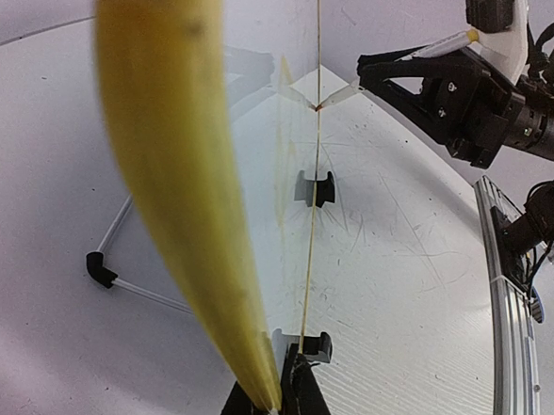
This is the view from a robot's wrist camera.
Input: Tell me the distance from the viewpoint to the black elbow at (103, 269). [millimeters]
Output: It's roughly 181 mm from the lens.
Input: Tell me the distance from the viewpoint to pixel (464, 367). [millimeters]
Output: It's roughly 274 mm from the lens.
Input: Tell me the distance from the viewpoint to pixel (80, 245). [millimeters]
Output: It's roughly 185 mm from the lens.
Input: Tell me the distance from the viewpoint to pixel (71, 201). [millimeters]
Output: It's roughly 199 mm from the lens.
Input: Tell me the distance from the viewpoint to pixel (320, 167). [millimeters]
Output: It's roughly 361 mm from the lens.
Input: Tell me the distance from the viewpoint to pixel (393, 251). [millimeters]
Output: It's roughly 332 mm from the lens.
